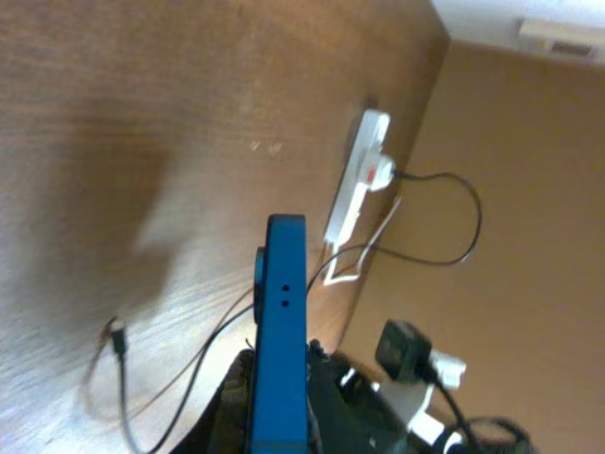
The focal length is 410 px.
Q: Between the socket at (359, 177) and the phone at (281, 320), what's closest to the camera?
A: The phone
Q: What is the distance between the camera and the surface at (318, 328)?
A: 32.5 in
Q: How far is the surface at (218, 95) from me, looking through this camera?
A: 12.2 in
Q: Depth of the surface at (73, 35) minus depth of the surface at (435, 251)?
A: -30.6 in
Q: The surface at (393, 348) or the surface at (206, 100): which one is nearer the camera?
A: The surface at (206, 100)
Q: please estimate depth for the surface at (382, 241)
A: 40.9 in
